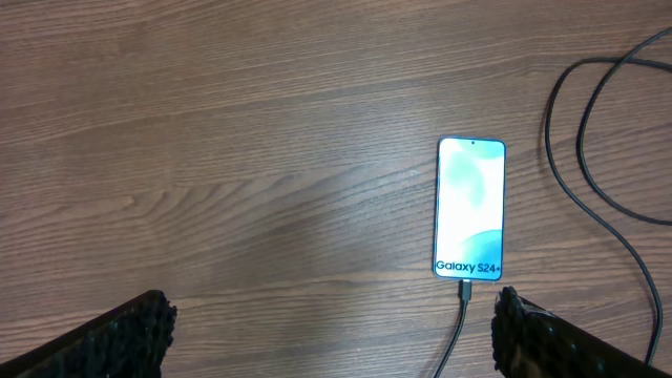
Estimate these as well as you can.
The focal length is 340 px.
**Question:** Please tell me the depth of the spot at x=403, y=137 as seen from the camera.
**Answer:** Around 39.7 cm.

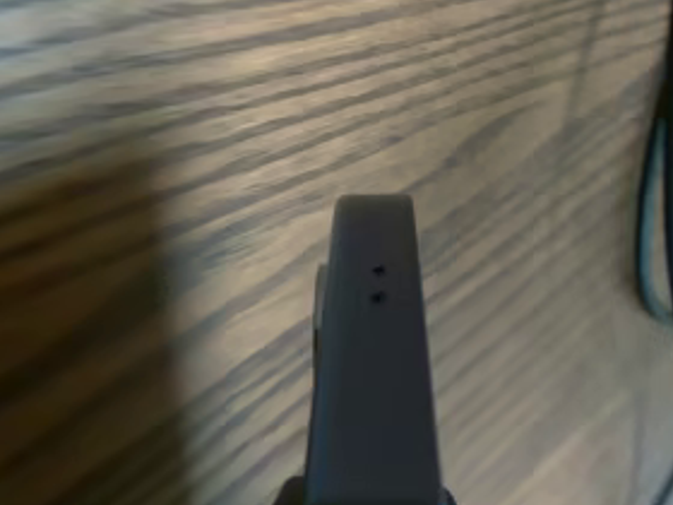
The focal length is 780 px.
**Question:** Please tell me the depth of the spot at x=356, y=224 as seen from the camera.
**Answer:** Around 9.9 cm.

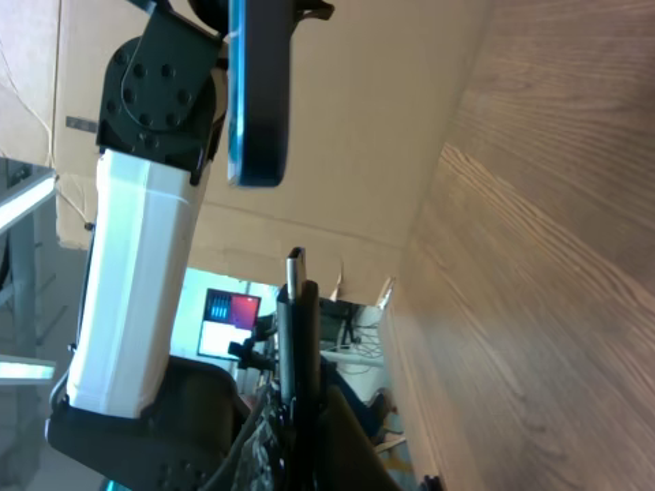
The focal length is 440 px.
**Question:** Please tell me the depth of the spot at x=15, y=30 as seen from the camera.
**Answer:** Around 72.9 cm.

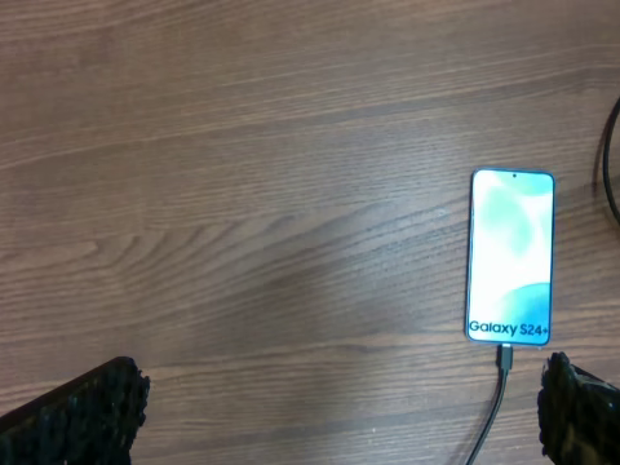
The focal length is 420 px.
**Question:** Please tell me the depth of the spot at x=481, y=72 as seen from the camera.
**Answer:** Around 39.3 cm.

